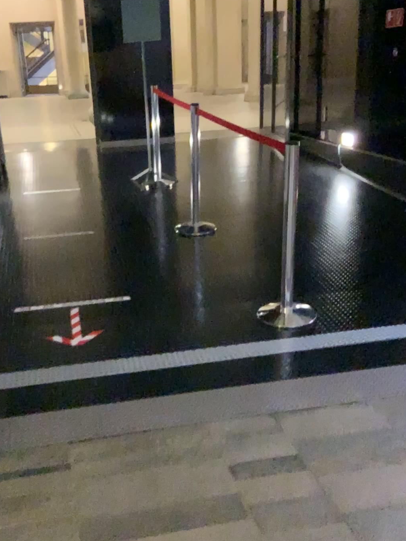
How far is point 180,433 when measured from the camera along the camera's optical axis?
2737 millimetres

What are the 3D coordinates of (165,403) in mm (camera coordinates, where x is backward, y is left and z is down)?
(-2977, 176, 627)

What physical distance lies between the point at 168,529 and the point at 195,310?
6.11 feet

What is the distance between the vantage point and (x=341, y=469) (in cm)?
247

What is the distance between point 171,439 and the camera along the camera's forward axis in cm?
269

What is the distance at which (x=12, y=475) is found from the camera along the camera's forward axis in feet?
8.05

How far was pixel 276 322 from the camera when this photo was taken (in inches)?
147

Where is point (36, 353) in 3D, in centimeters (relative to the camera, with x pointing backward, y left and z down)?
(-342, 90, 45)

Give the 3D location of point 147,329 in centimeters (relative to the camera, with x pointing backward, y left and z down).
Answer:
(-368, 32, 34)

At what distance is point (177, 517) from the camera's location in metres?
2.22

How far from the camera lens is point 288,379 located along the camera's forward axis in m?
3.19

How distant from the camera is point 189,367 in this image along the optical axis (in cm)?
325

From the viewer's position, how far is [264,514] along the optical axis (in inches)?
87.4
